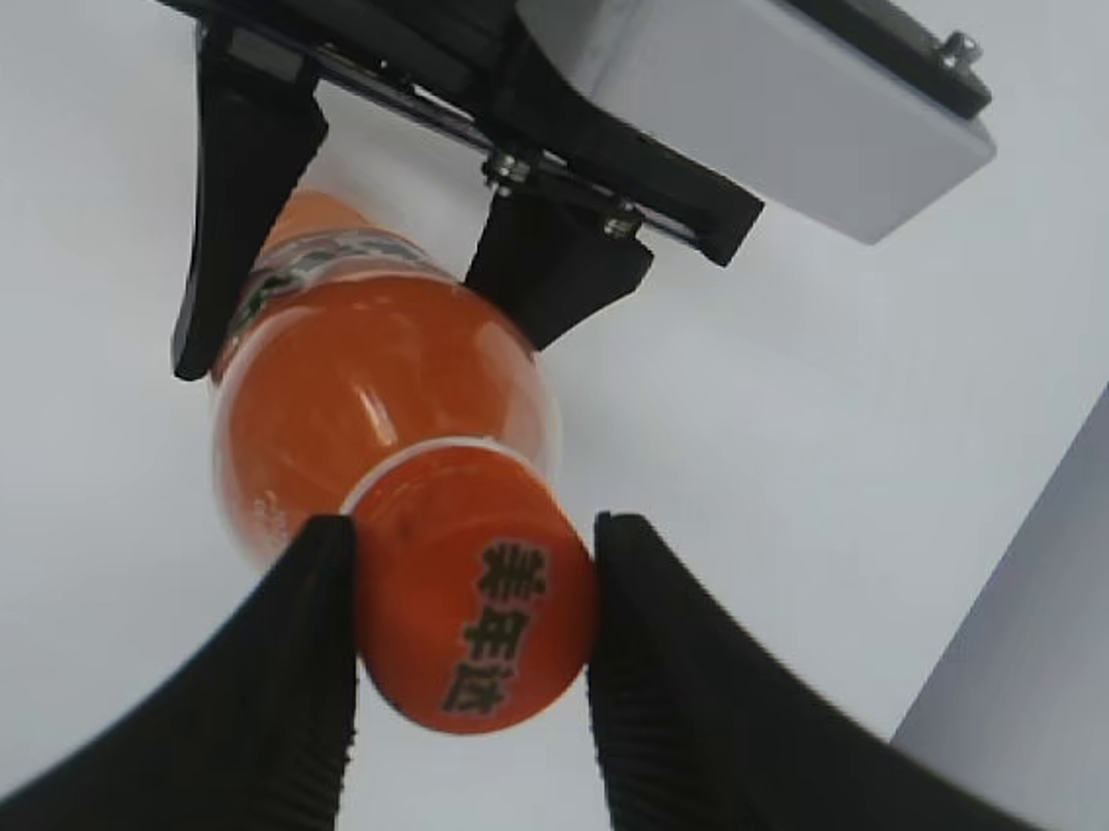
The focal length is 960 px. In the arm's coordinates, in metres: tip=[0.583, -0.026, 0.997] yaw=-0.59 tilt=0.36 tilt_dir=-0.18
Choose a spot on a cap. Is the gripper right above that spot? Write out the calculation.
Cap: at (480, 622)
Where the gripper would land: (478, 594)
Gap right in the image ≈ -0.004 m
Gap up in the image ≈ 0.002 m
Image right, in the arm's axes = (cos(yaw), sin(yaw)) = (cos(-0.59), sin(-0.59)) = (0.831, -0.556)
Image up, in the arm's axes = (-sin(yaw), cos(yaw)) = (0.556, 0.831)
Move = gap right × image right + gap up × image up = -0.004 × (0.831, -0.556) + 0.002 × (0.556, 0.831) = (-0.002, 0.004) m
Goal = tip + move = (0.583, -0.026) + (-0.002, 0.004) = (0.581, -0.022) m
Distance to move = √((-0.002)² + 0.004²) = 0.004 m
Lined up (within 0.02 m)? 0.004 < 0.02, so yes
